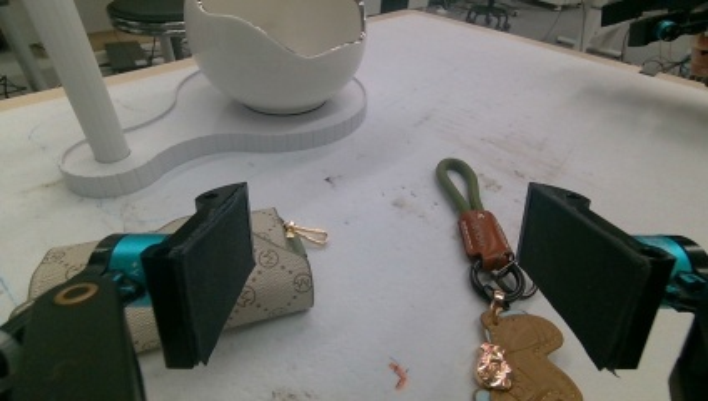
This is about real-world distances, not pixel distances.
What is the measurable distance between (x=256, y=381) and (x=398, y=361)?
0.060 meters

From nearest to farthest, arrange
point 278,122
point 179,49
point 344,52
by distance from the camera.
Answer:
point 344,52 < point 278,122 < point 179,49

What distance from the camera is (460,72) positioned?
44.4cm

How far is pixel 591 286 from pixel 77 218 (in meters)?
0.248

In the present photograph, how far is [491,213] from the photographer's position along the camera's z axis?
0.240 metres

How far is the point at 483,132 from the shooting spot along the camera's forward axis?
32.7 cm

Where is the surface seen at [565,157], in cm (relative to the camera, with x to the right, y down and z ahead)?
(17.8, -3.6, 30.3)

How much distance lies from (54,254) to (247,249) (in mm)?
112

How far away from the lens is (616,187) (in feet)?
0.901

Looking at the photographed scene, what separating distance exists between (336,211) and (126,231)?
0.395ft

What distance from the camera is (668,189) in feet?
0.916

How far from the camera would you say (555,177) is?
278mm

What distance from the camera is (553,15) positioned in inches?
96.11

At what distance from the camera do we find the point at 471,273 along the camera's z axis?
0.193 meters

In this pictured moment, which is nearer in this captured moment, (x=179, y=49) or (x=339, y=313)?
(x=339, y=313)

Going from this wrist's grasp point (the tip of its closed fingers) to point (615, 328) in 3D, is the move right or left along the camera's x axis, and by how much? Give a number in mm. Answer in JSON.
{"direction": "right", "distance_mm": 42}

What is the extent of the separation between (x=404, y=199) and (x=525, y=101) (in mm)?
238

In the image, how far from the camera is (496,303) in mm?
178

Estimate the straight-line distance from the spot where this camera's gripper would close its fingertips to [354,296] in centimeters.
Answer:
7.9

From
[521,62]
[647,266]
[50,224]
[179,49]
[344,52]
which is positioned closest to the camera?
[647,266]

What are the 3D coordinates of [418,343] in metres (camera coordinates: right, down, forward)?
(0.029, 0.065, 0.164)

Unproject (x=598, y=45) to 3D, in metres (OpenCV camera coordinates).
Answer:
(1.536, -0.972, 2.259)

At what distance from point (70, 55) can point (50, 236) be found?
0.319ft

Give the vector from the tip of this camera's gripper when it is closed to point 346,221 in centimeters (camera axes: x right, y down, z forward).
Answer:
(-1.4, 0.5, 10.9)

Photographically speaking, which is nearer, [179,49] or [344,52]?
[344,52]

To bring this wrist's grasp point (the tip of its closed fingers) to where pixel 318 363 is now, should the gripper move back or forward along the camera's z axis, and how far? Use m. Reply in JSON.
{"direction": "forward", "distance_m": 0.040}

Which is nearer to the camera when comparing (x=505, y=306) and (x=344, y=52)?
(x=505, y=306)
